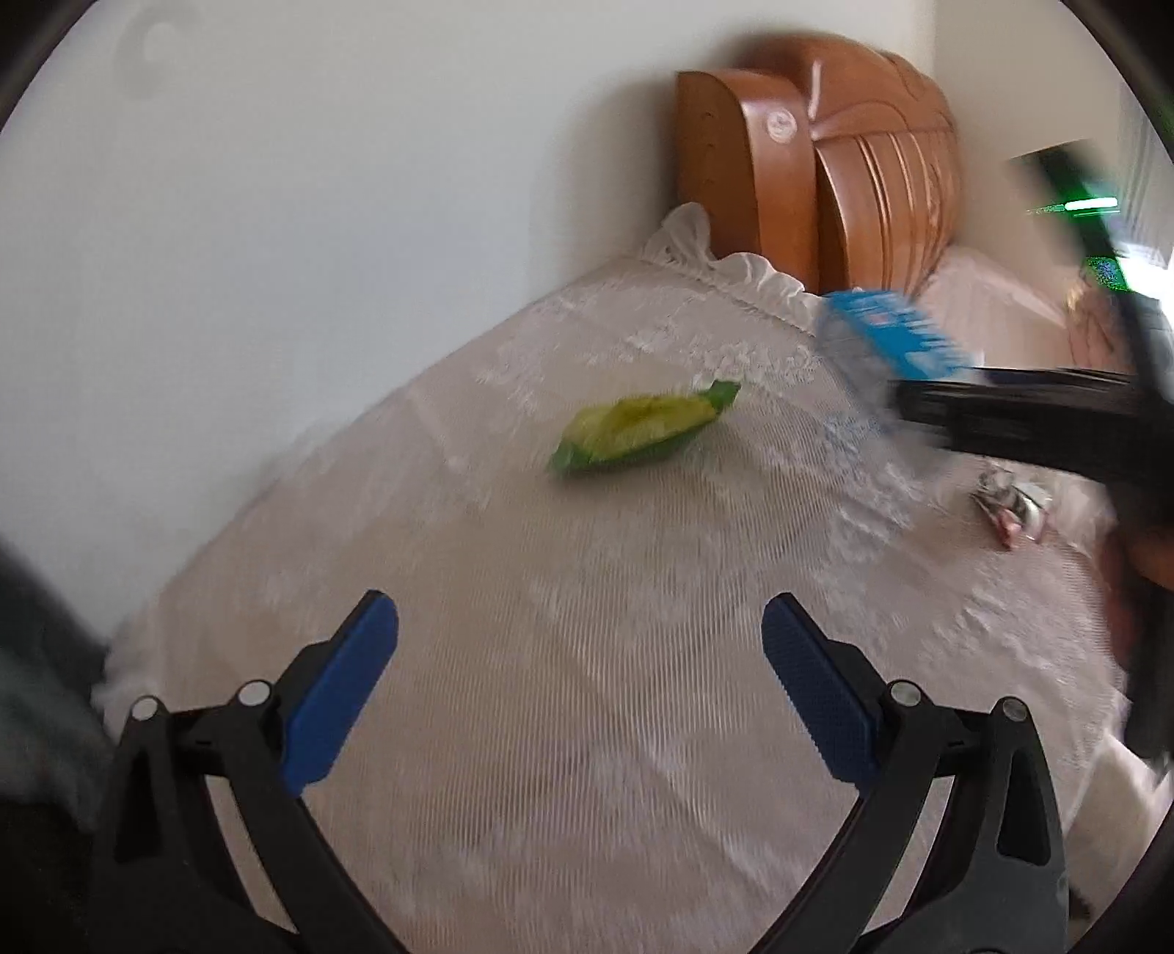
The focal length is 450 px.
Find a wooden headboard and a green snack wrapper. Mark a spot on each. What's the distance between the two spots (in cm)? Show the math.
Wooden headboard: pixel (822, 169), depth ≈ 35.1 cm
Green snack wrapper: pixel (643, 429), depth ≈ 24.1 cm
Difference across the image ≈ 38.6 cm
Depth difference = 35.1 - 24.1 = 11.0 cm
Total distance = √(difference across the image² + depth difference²) = √(38.6² + 11.0²) = 40.1 cm
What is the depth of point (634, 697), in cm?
18.9
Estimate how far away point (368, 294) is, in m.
0.29
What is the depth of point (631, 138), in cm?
33.3
